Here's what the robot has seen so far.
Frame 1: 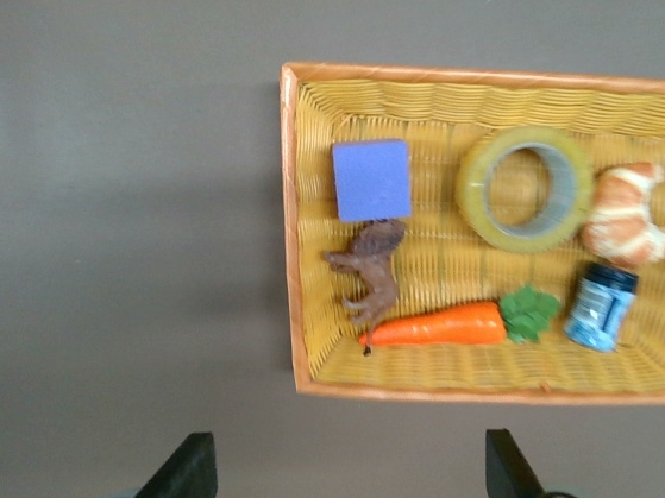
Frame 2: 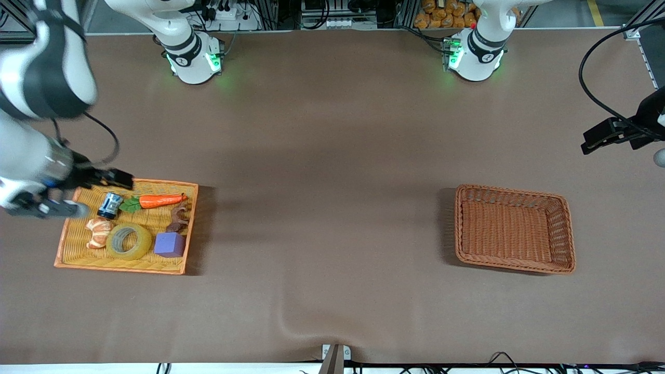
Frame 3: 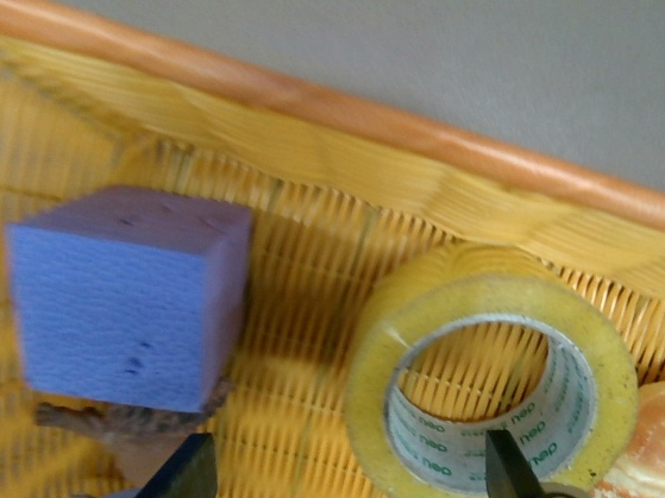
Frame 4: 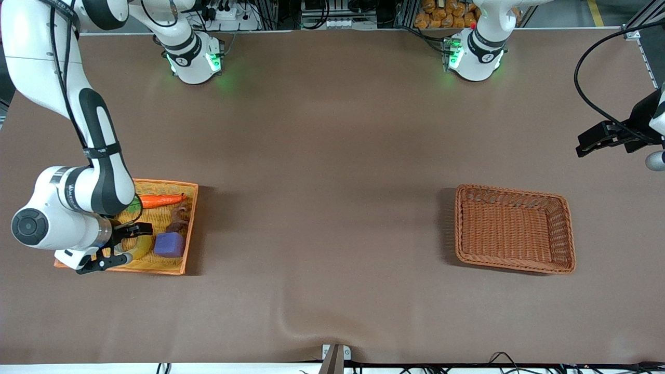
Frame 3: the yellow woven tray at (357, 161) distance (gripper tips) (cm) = 9.6
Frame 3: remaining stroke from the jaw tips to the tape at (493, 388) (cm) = 5.5
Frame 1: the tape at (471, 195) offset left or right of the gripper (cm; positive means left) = -8.9
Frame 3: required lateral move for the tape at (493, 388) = right
